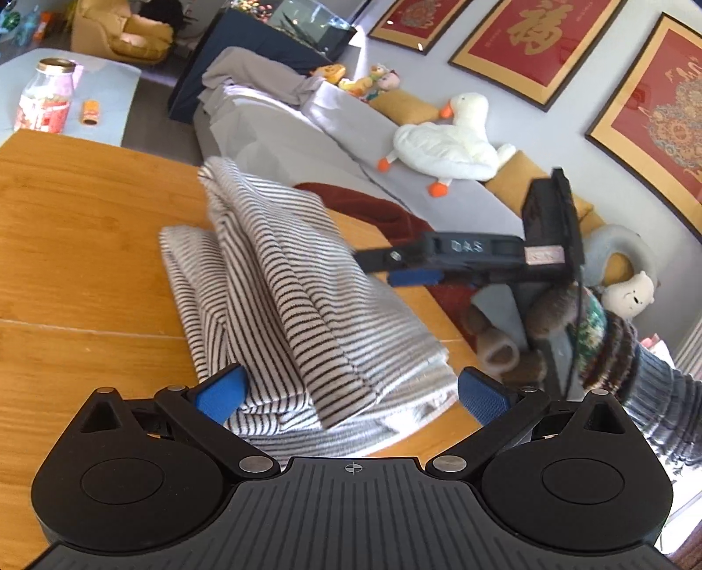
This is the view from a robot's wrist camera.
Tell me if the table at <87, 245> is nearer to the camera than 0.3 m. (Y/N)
Y
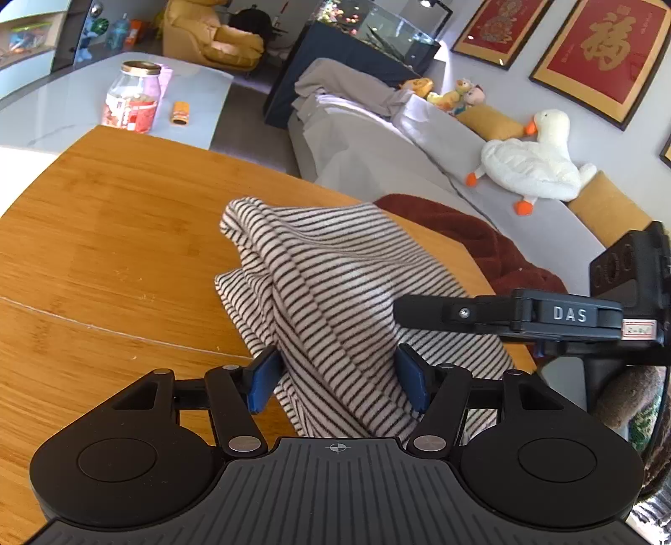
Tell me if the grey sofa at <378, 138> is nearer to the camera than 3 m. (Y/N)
Y
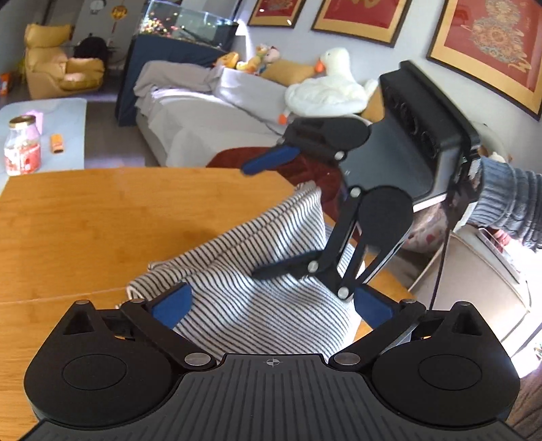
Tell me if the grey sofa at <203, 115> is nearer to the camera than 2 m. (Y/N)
Y
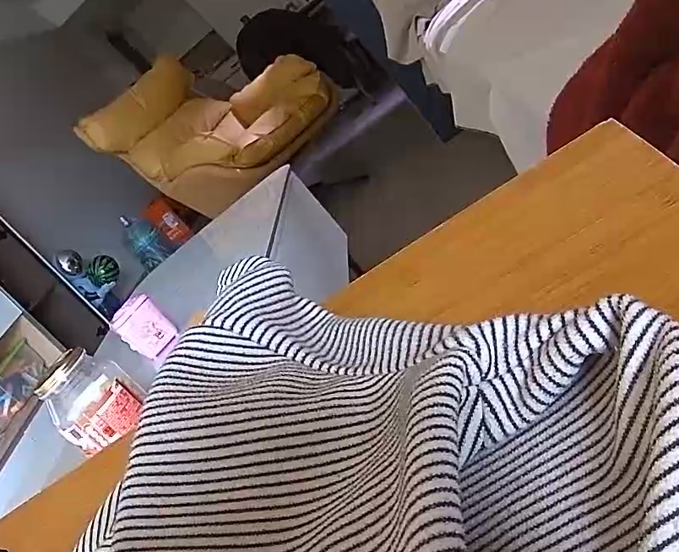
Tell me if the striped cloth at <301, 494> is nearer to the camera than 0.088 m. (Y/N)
N
